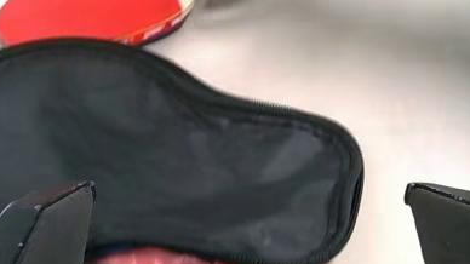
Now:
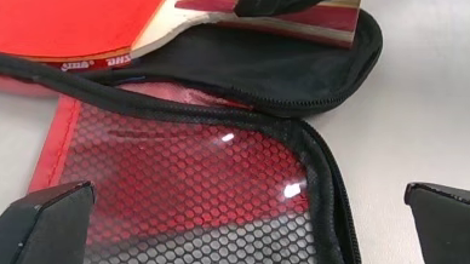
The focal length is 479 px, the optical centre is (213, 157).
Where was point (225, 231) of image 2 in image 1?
out of view
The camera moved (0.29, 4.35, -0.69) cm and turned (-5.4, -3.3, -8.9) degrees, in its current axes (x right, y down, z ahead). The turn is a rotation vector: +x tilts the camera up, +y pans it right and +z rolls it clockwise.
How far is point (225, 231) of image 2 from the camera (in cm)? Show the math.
Same point in image 1: out of view, so can't triangulate
Depth by eye ≈ 17.2 cm
